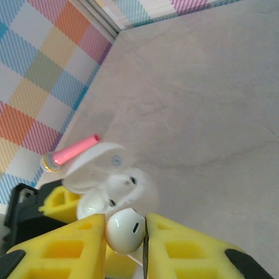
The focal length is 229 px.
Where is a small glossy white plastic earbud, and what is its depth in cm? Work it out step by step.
Location: (124, 226)
Edge pixels: (123, 254), (128, 208)
Apparent span = √((128 - 123)² + (254 - 208)²) = 46 px
Real span ≈ 1.6 cm
Distance = focal length · real span / apparent span = 229 · 1.6 / 46 = 8.0 cm
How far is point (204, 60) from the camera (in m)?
0.424
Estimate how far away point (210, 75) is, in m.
0.401
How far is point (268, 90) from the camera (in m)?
0.319
